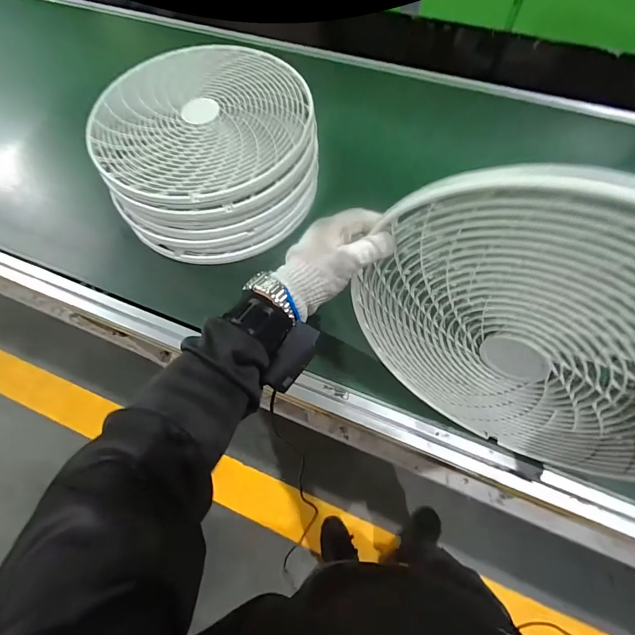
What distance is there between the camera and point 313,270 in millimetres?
364

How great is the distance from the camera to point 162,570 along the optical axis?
0.215 m

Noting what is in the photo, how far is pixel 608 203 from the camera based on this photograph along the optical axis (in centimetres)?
23.5

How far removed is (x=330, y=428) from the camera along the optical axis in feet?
2.922

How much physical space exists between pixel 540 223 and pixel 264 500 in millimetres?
1325

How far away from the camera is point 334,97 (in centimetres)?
79.7

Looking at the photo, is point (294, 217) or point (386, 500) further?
point (386, 500)

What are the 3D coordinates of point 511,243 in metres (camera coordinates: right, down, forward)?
(0.160, -0.061, 0.296)

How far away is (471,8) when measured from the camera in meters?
1.312

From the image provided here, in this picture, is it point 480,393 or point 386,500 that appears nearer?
point 480,393

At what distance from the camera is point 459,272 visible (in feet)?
1.180

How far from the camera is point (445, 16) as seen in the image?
1.367 meters

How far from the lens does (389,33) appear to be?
1462mm

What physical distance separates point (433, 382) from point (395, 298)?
0.501 feet

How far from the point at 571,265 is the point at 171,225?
23.01 inches

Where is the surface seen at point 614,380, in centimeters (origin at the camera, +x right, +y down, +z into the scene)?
(27.4, 5.8, 33.1)

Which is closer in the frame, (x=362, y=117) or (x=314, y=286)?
(x=314, y=286)

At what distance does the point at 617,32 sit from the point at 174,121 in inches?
69.10

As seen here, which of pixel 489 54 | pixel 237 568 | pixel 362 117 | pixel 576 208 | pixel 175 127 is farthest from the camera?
pixel 489 54

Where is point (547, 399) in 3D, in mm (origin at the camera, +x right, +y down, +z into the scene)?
(260, 93, 407)

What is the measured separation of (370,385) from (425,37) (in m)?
1.604

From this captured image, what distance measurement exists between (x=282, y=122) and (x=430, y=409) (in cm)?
55.1

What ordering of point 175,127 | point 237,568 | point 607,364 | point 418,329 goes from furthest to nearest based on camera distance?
point 237,568 → point 175,127 → point 418,329 → point 607,364
